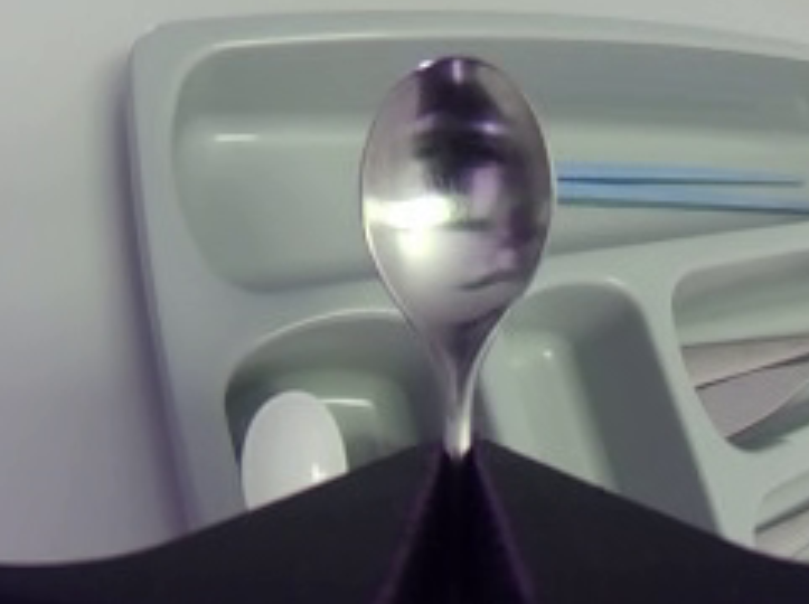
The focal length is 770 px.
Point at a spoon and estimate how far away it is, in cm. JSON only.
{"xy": [454, 149], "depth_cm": 10.7}
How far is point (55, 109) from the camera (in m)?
0.197
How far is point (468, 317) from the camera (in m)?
0.106
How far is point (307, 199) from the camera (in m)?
0.219
